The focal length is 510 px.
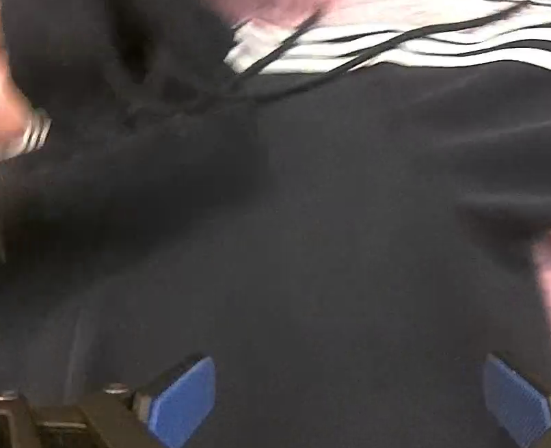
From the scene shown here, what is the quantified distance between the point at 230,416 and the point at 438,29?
30.0 centimetres

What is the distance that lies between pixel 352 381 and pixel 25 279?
9.29 inches

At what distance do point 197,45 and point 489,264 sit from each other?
10.56 inches

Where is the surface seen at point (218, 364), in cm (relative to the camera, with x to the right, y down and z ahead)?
(-2.8, 6.5, 23.1)

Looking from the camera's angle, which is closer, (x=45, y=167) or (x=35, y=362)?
(x=35, y=362)

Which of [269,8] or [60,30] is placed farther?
[269,8]

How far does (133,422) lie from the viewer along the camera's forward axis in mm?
81

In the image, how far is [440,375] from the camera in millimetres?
191

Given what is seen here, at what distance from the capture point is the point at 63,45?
1.187 ft

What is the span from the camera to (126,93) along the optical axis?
1.252 feet

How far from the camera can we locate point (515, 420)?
9.7cm

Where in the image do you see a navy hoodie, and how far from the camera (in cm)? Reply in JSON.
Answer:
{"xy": [346, 239], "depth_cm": 25.1}

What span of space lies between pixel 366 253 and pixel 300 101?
0.452ft

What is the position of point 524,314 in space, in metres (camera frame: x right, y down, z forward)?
(0.105, 0.039, 0.195)

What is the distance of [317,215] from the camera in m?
0.268

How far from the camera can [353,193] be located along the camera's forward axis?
26.9 centimetres

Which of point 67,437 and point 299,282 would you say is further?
point 299,282

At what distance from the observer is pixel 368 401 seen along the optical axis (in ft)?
0.640
